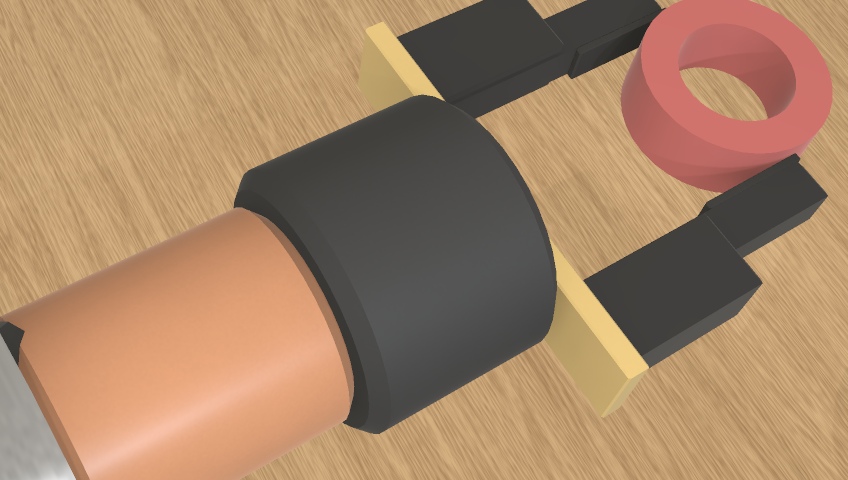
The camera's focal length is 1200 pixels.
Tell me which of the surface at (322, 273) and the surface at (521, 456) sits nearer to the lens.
Comparing how far the surface at (322, 273) and the surface at (521, 456) are from the camera, the nearer is the surface at (322, 273).
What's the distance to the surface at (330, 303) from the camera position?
Along the camera's viewing axis, the surface at (330, 303) is 248 mm out.
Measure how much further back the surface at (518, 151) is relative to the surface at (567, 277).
The depth gap between the surface at (567, 277) and the farther surface at (518, 151) is 1252 mm.
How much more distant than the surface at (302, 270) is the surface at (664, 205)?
Compared with the surface at (302, 270), the surface at (664, 205) is farther from the lens by 1242 mm.
